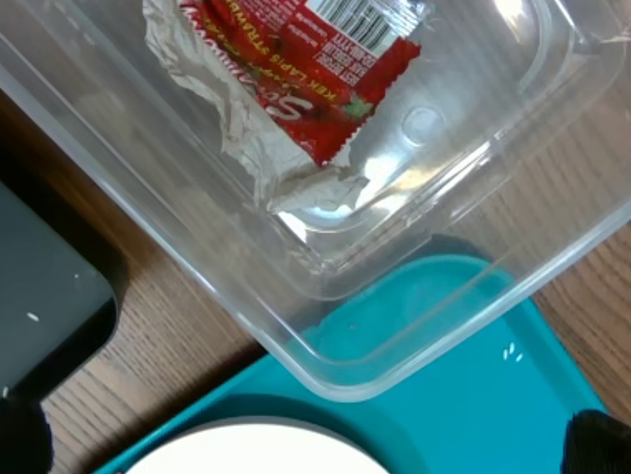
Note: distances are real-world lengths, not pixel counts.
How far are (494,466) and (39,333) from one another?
0.869 ft

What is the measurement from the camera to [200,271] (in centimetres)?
17.6

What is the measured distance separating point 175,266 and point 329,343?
0.290ft

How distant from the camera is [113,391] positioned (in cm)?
29.2

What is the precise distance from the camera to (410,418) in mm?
302

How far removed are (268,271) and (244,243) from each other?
0.73 inches

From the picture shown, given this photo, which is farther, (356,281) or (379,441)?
(379,441)

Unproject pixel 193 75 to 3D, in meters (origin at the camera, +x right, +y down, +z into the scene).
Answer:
(-0.049, -0.065, 0.218)

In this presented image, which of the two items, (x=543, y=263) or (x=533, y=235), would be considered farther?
(x=533, y=235)

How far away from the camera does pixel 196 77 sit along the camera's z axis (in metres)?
0.218

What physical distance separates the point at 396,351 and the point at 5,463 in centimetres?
13.0

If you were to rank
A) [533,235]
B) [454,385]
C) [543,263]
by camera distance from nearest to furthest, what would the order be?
[543,263], [533,235], [454,385]

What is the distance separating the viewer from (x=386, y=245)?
10.68 inches

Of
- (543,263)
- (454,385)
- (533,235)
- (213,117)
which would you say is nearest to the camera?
(543,263)

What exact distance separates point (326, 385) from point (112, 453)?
190mm

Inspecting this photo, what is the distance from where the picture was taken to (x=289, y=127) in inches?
7.21

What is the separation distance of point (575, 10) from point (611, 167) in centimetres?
7.7

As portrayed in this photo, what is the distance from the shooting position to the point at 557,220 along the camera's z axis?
271 mm

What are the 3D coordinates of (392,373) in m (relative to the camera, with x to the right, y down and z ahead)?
(0.025, 0.045, 0.178)

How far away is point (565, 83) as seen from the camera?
0.253m

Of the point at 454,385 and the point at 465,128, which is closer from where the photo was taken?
the point at 465,128

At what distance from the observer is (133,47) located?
23.8cm

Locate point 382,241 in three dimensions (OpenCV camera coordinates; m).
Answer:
(0.034, 0.003, 0.271)
